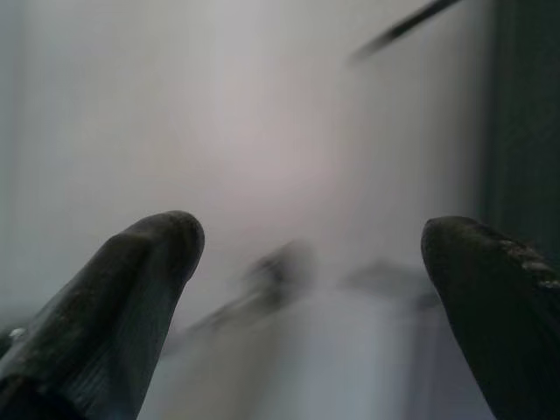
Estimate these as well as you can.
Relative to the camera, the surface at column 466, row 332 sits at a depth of 0.082 m.
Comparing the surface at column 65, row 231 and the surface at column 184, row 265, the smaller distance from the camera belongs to the surface at column 184, row 265.
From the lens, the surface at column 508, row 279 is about 0.066 m away.
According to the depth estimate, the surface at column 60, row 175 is 0.672 m from the camera.
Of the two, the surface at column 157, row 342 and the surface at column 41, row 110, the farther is the surface at column 41, row 110.
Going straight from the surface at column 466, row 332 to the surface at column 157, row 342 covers 0.070 m.
